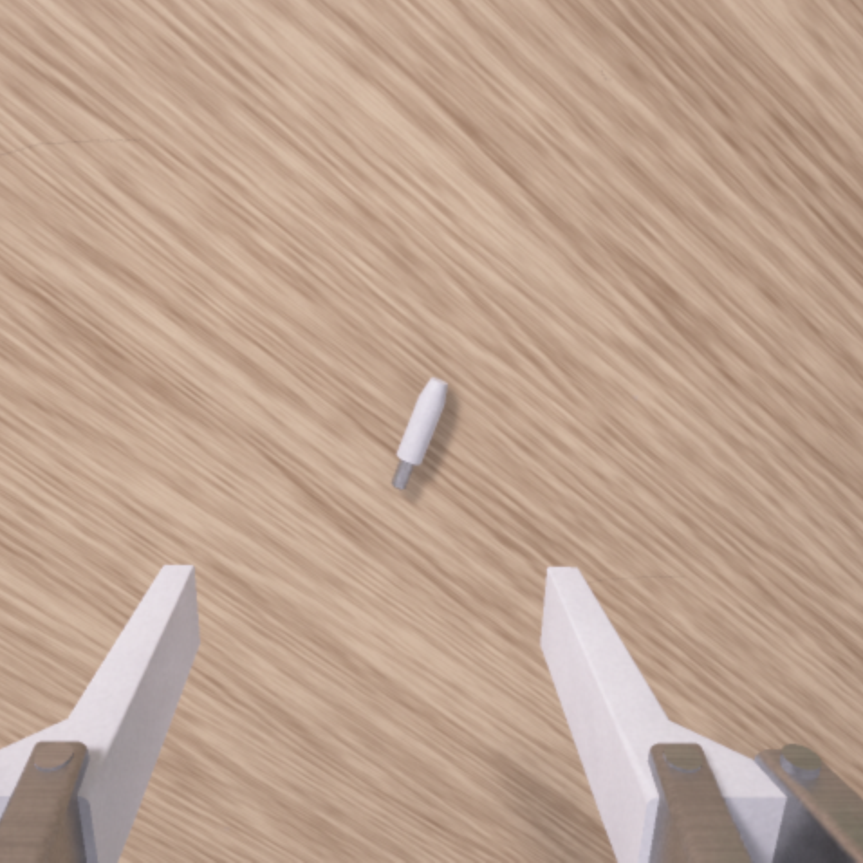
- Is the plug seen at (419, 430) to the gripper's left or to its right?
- right
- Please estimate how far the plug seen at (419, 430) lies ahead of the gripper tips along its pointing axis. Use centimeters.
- roughly 10.2 cm
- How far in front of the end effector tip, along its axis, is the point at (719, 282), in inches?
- roughly 4.4 in
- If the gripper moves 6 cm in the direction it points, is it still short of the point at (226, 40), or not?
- yes
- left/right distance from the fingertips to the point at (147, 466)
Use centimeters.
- 7.6 cm to the left
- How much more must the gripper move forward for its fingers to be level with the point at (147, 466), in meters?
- roughly 0.110 m
